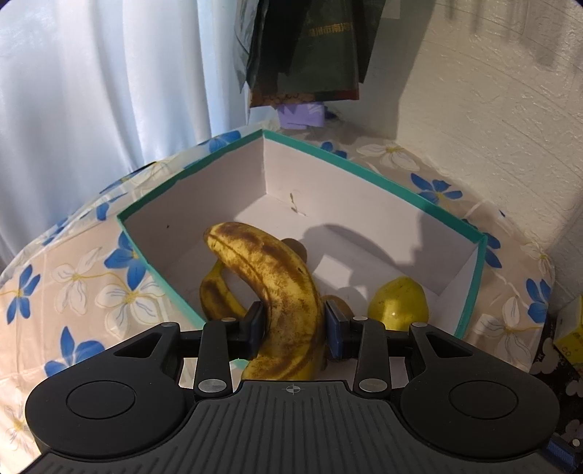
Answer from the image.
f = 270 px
Is it pixel (141, 166) or pixel (287, 229) that's closer to the camera? -> Pixel (287, 229)
For this image, determine the depth of pixel (356, 130). -> 540 mm
pixel (186, 247) vs pixel (251, 258), which is further away -> Pixel (186, 247)
Which sits closer to the camera, pixel (385, 121) or pixel (505, 187), in this frame? -> Pixel (505, 187)
